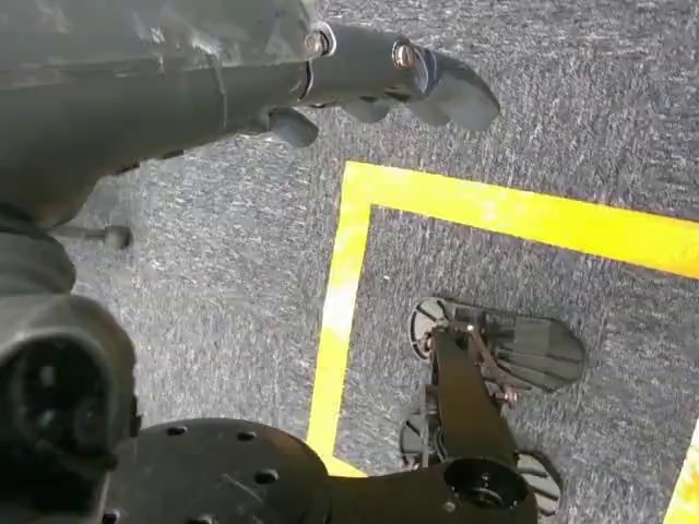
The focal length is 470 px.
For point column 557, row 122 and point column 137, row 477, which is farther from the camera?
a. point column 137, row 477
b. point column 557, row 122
b.
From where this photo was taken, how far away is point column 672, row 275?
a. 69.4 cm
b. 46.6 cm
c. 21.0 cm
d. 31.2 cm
b.
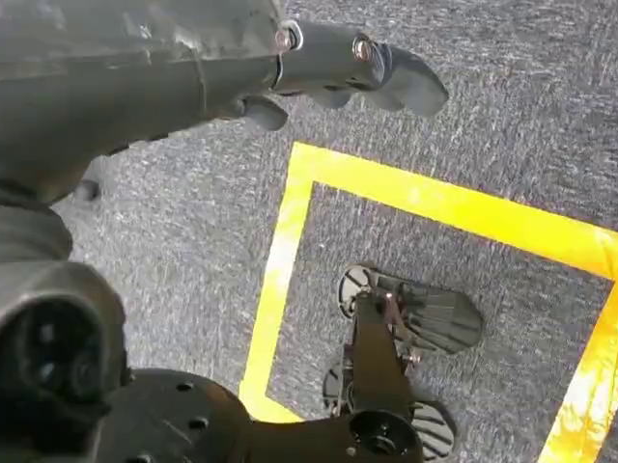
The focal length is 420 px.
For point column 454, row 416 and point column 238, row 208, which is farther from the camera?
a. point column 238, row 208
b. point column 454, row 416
a.
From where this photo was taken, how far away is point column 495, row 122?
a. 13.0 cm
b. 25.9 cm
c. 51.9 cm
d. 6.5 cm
c.
